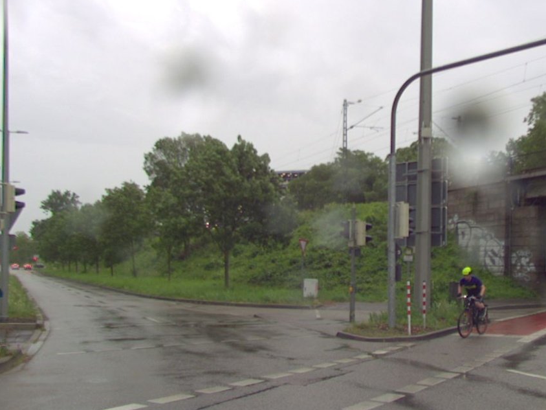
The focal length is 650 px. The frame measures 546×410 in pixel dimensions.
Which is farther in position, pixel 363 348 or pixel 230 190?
pixel 230 190

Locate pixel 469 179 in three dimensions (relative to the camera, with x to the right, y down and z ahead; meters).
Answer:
(11.85, -1.47, 38.41)

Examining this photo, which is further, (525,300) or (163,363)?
(525,300)

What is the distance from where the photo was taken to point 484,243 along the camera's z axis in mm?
35733

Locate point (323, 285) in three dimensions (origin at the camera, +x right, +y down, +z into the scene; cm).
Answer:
(272, 420, 3400)

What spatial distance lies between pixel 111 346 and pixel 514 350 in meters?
8.05

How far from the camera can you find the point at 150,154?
69488 mm

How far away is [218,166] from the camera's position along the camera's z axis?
120 feet

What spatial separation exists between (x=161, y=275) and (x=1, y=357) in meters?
51.7

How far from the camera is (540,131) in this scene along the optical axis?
59.1 metres

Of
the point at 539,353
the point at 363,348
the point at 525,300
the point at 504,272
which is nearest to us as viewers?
the point at 539,353

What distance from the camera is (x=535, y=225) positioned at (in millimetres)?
32851

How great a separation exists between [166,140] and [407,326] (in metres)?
57.8

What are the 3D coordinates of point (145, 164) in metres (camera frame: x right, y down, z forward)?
(-13.15, -4.00, 69.06)

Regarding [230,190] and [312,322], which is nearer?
[312,322]

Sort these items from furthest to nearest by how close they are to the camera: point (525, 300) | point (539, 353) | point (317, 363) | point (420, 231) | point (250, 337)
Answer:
1. point (525, 300)
2. point (420, 231)
3. point (250, 337)
4. point (539, 353)
5. point (317, 363)

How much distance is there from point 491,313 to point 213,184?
22.3 m

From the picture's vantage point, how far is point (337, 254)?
38.7 metres

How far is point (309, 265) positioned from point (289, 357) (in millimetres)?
27740

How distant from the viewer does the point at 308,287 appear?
30317 millimetres

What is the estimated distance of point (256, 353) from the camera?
11.9 metres

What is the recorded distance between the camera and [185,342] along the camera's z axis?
46.5 ft

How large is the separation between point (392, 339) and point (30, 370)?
7507 millimetres
